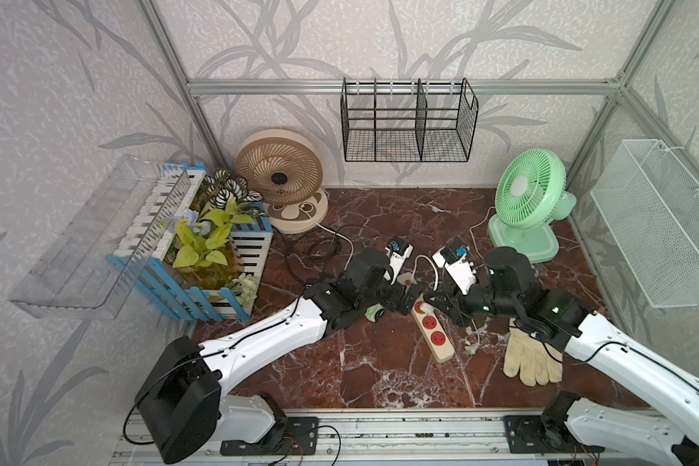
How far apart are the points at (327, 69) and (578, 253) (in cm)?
91.4
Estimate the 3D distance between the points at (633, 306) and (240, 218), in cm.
106.3
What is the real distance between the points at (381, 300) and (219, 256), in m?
0.37
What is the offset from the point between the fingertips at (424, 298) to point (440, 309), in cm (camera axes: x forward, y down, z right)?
-3.0, 1.4, 2.7
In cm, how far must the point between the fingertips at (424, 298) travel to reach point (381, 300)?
9.0
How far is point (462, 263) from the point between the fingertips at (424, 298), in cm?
12.9
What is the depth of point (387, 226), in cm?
114.2
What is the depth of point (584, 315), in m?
0.51
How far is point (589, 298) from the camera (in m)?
0.96
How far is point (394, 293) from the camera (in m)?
0.71
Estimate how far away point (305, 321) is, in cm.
53.5
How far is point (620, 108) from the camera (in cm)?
100.1
